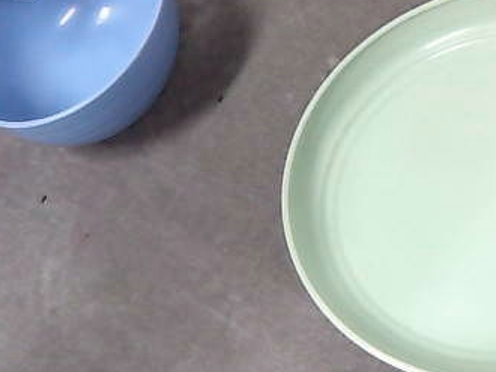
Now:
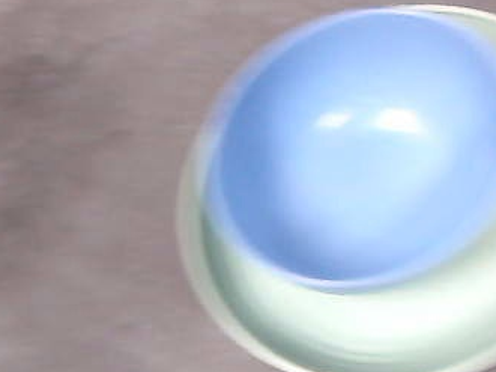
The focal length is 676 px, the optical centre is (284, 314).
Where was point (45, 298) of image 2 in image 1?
[139, 260]
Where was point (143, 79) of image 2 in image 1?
[252, 44]
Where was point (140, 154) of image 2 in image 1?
[243, 122]
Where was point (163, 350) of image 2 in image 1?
[250, 322]
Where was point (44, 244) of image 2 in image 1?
[142, 206]
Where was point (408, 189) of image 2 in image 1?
out of view
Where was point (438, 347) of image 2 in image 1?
out of view
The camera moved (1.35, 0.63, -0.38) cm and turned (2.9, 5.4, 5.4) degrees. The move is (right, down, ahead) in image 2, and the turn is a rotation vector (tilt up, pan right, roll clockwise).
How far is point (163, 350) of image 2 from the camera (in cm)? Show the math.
Match in image 1: (250, 322)
Lens distortion: small
With the camera's turn undone = (250, 322) rotated by (-2.9, -5.4, -5.4) degrees = (188, 363)
Shift in x = 188 - 163 = 25 px
Pixels from centre = 188 - 284 = -96 px
Depth = (focal length · move right - pixels from centre · move ahead) / shift = (676 · 1.35 - (-96) · (-0.38)) / 25 = (912.6 - 36.48) / 25 = 876.12 / 25 = 35.0 cm
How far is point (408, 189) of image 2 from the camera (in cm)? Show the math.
Match in image 1: out of view, so can't triangulate
Depth ≈ 34.7 cm
